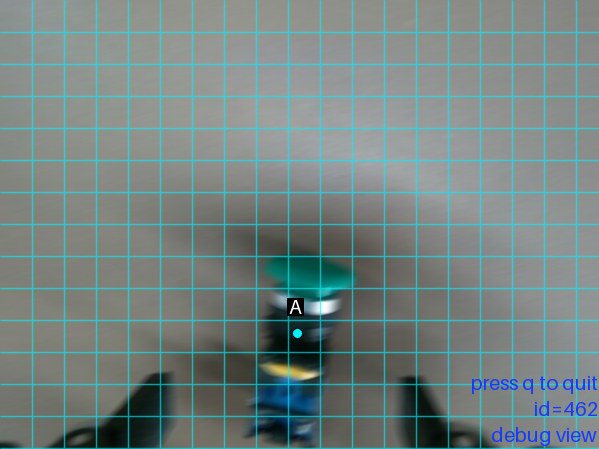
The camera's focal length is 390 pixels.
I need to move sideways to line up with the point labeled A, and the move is 0.4 centimetres right.
